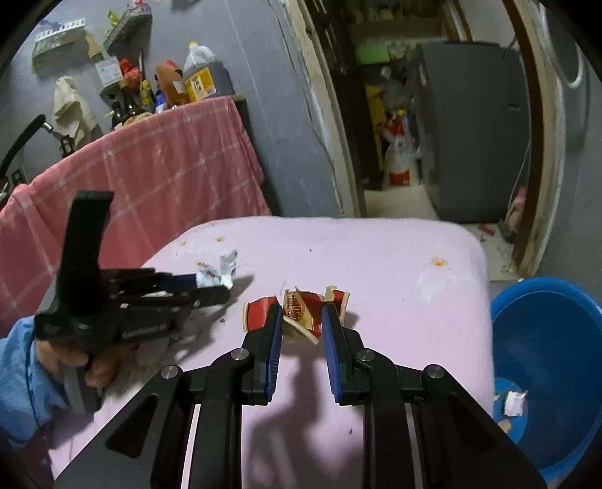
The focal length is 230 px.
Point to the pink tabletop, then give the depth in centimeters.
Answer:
(395, 263), 18.8 centimeters

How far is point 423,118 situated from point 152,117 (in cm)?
115.5

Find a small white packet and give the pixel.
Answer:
[514, 403]

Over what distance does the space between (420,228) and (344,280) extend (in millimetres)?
108

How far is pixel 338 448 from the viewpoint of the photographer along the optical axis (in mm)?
85

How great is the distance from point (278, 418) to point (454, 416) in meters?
0.10

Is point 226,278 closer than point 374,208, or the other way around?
point 226,278

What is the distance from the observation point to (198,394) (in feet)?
0.20

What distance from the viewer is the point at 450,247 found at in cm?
18.1

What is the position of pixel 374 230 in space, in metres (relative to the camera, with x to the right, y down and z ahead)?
(0.084, -0.022, 0.244)

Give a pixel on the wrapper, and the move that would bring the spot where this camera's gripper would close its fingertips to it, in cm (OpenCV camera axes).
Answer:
(222, 269), offset (-7.4, -1.9, 8.5)

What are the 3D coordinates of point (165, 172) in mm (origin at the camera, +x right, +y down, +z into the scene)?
(-266, -156, 389)

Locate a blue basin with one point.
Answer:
(545, 357)

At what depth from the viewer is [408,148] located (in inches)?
50.07

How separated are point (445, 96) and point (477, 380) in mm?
973

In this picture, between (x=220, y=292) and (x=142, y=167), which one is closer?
(x=220, y=292)

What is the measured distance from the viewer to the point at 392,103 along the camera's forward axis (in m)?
1.20

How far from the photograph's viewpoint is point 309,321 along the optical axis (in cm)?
12.3

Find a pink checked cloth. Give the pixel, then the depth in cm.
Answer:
[150, 169], 35.6 cm

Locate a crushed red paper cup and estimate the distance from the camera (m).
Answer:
(306, 320), 0.123 m

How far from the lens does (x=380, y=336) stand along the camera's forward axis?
0.447 ft

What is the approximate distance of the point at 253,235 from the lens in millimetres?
308

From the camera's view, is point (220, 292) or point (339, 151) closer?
point (220, 292)
